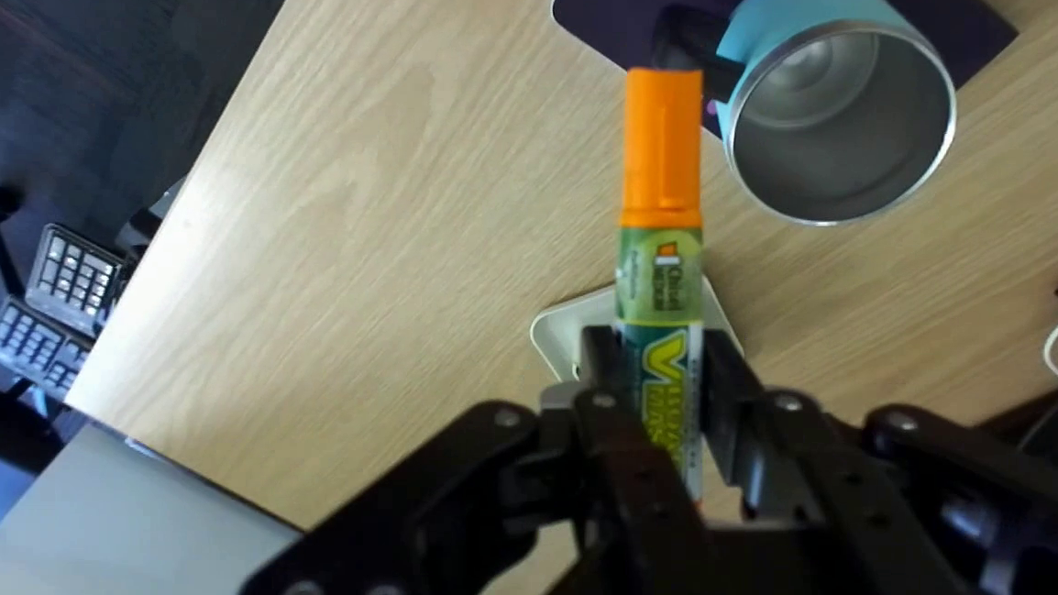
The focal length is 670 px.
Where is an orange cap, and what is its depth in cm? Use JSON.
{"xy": [663, 93], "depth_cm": 15.1}
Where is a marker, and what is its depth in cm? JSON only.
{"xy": [659, 259], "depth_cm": 15.2}
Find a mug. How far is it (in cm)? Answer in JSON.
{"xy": [826, 79], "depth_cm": 36.9}
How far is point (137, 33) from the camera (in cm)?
131.1
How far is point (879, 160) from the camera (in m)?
0.318
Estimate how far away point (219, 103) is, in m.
1.377
